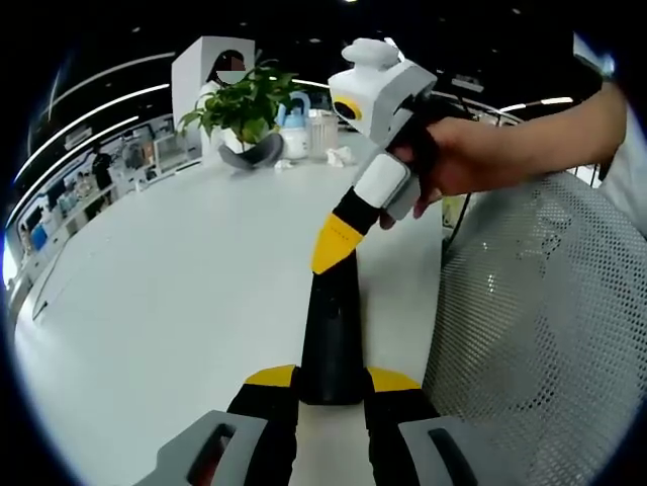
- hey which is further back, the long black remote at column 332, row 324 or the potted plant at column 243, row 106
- The potted plant
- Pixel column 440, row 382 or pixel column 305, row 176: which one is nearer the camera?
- Pixel column 440, row 382
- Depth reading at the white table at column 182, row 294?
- 17 centimeters
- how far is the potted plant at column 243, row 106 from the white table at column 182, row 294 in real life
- 51 centimeters
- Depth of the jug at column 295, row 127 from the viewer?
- 49 centimeters
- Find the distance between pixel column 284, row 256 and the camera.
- 22 centimeters
